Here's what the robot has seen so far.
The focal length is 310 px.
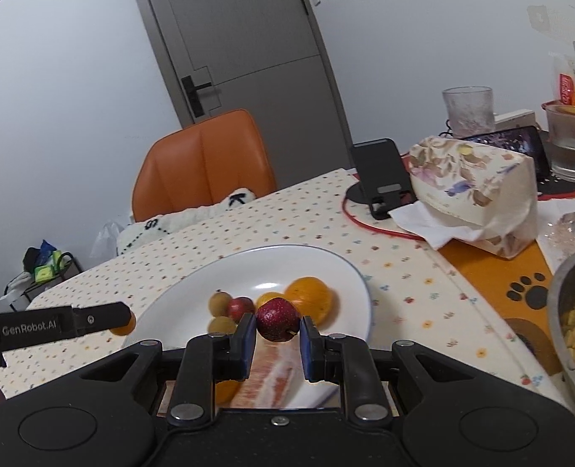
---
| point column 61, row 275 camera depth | 1.514 meters. |
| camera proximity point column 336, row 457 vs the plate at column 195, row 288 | Point column 336, row 457. |
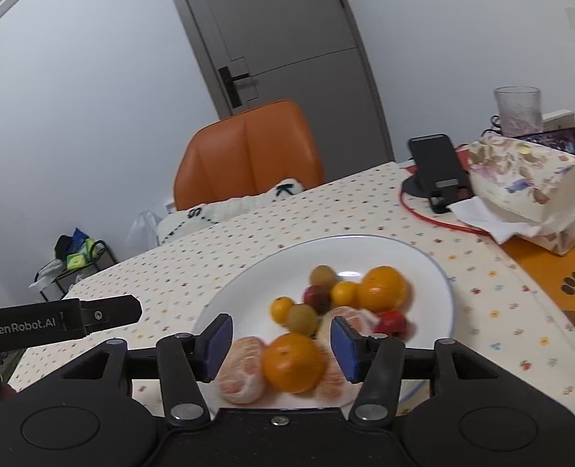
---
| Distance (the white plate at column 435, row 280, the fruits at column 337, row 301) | 0.083 meters. |
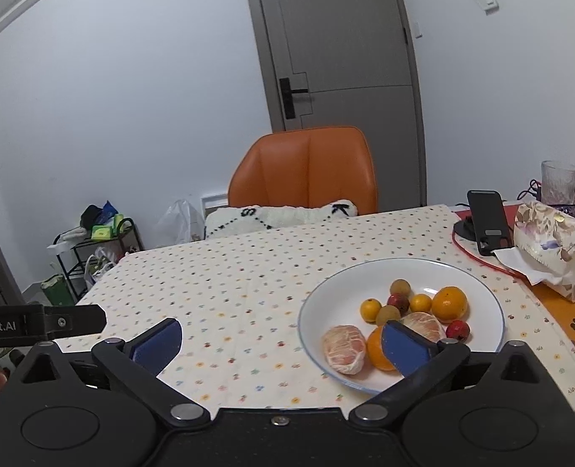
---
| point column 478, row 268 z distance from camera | 0.380 meters. |
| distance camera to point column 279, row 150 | 0.956 meters. |
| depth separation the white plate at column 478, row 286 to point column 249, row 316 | 0.090 meters. |
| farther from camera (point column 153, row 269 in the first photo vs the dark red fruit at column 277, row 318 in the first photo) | Point column 153, row 269 in the first photo. |
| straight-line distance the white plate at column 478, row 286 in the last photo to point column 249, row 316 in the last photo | 0.275 meters. |
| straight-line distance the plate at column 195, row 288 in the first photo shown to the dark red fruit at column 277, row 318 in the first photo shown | 0.183 meters. |
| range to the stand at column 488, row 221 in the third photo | 0.425 meters. |
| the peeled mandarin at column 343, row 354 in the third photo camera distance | 0.253 meters. |
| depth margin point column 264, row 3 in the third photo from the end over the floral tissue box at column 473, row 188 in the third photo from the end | 1.139 meters. |
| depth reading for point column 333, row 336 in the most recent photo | 0.288 meters. |
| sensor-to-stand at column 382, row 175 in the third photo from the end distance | 0.385 meters. |
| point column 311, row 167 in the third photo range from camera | 0.928 meters. |
